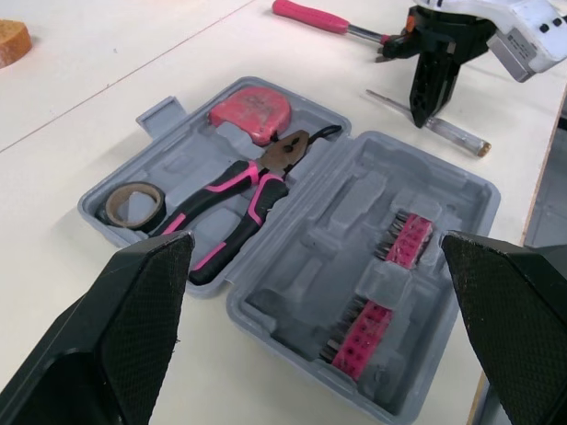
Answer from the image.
Query: Measure the straight-line distance from the spot at column 305, row 306 to the spot at column 388, row 338. Measure in centimeters. Leave out the unit.
Result: 5.3
Query: Measure the straight-line distance from the spot at column 538, row 23 to the spot at column 350, row 86. Measure in centimeters. Leave out the unit.
Result: 17.2
Query: Measure the straight-line distance from the spot at column 491, row 325 to the spot at column 459, row 42. Measure in centimeters. Leave out the unit.
Result: 25.4
Query: By what amount is the spot at column 459, row 42 deeper than the spot at column 491, row 325? Measure in centimeters. Leave out the unit.
Result: 18.6
Query: Is distance camera to the spot at column 538, row 23 smaller than 47 cm? Answer yes or no.
Result: Yes
Query: Camera-to-spot at column 388, row 338 range? Measure in centimeters. Leave out the unit.
Result: 21.2
Query: Which sits further from the lens, the spot at column 305, row 306 or the spot at column 350, row 86?
Result: spot at column 350, row 86
